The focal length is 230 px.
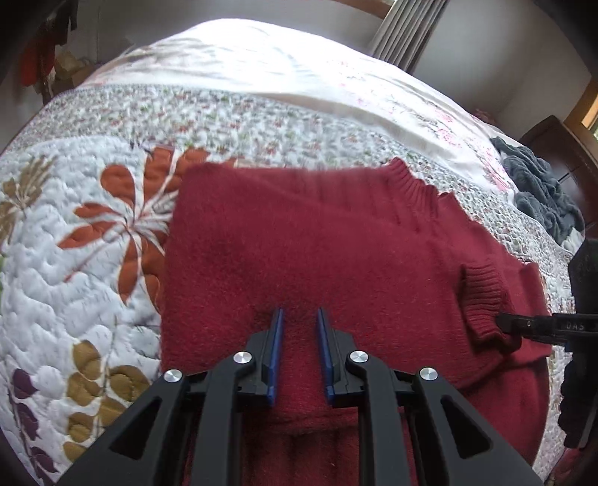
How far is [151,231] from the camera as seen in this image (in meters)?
0.131

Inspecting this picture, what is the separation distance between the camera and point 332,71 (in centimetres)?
45.7

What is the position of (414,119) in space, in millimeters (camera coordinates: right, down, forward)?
(284, -331, 442)

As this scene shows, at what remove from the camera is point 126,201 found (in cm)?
13.1

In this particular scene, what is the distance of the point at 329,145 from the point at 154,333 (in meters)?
0.258

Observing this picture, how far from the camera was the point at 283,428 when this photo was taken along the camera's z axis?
0.088 metres

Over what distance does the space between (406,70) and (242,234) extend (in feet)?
5.405

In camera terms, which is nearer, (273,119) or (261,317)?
(261,317)

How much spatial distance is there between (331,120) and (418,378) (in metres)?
0.329

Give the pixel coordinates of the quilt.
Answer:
[75, 262]

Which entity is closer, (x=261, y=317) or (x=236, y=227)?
(x=261, y=317)

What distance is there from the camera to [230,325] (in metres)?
0.108

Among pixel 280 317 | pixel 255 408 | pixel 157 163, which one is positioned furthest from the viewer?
pixel 157 163

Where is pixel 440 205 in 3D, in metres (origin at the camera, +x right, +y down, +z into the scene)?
(0.182, -0.063, 0.252)

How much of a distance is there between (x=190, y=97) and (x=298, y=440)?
14.84 inches

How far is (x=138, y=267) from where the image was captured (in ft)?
0.382

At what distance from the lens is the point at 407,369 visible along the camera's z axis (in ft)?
0.389

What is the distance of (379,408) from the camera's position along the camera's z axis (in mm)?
53
